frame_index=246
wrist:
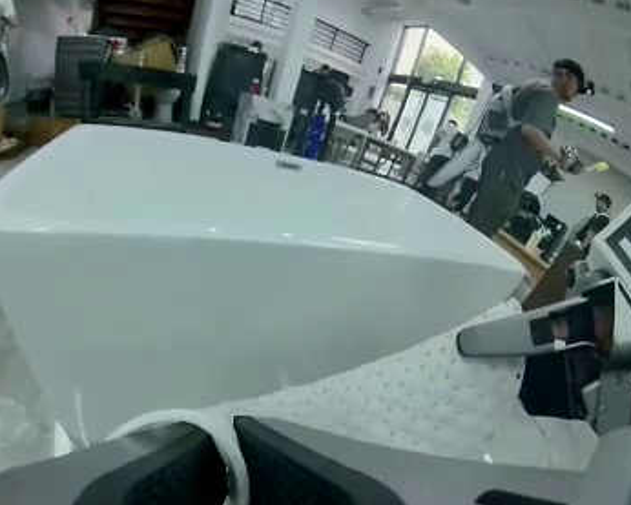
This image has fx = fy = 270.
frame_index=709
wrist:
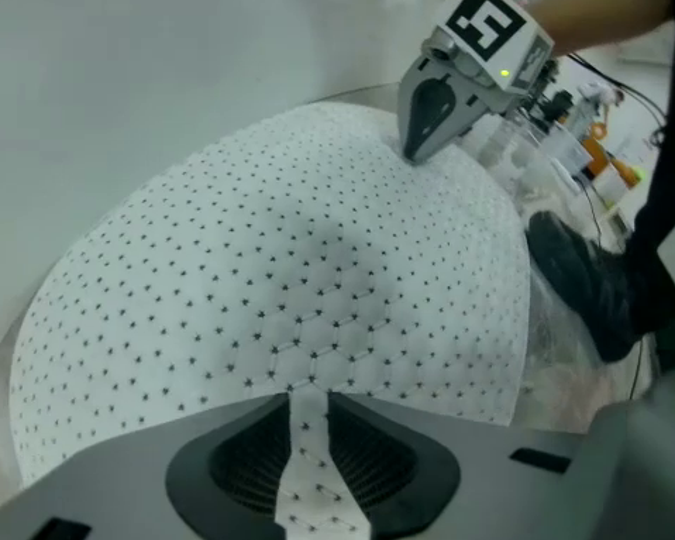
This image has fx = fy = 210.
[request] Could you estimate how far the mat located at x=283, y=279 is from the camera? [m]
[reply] 0.14m
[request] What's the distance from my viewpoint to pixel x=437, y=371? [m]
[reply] 0.13m
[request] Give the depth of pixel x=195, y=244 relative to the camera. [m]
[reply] 0.13m
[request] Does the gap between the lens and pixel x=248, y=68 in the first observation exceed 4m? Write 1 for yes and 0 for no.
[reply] 0
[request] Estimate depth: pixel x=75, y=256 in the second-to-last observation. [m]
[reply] 0.22m
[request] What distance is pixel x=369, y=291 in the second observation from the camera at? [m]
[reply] 0.15m
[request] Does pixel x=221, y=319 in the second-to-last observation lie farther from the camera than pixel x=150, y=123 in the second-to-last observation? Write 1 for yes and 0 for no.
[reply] 0
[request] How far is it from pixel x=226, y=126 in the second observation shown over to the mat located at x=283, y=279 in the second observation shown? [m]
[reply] 0.21m
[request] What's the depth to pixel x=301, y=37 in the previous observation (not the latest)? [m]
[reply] 2.82m
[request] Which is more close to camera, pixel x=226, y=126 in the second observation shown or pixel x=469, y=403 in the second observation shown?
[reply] pixel x=469, y=403 in the second observation shown
